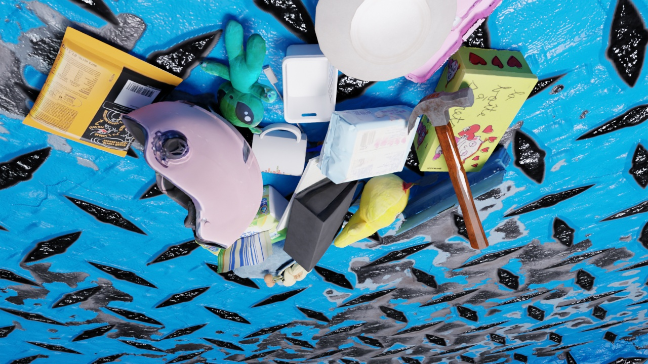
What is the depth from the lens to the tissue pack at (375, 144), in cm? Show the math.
Edge pixels: (322, 143), (412, 143)
True size across the view ≈ 14.9 cm
Size in the image = 412 − 322 = 90 px
Focal length ≈ 460 px
Distance from the camera = focal length × true size ÷ size in the image = 460 × 14.9 ÷ 90 = 76.2 cm
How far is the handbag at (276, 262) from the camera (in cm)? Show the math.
Edge pixels: (234, 273), (283, 242)
True size across the view ≈ 13.7 cm
Size in the image = √((283 − 234)² + (273 − 242)²) = 58 px
Distance from the camera = focal length × true size ÷ size in the image = 460 × 13.7 ÷ 58 = 108.7 cm
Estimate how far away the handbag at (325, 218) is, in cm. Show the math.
Edge pixels: (346, 182), (309, 271)
True size across the view ≈ 19.2 cm
Size in the image = √((346 − 309)² + (271 − 182)²) = 96 px
Distance from the camera = focal length × true size ÷ size in the image = 460 × 19.2 ÷ 96 = 92.0 cm
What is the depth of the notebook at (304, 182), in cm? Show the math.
Edge pixels: (318, 156), (283, 229)
True size across the view ≈ 15.3 cm
Size in the image = √((318 − 283)² + (229 − 156)²) = 81 px
Distance from the camera = focal length × true size ÷ size in the image = 460 × 15.3 ÷ 81 = 86.9 cm
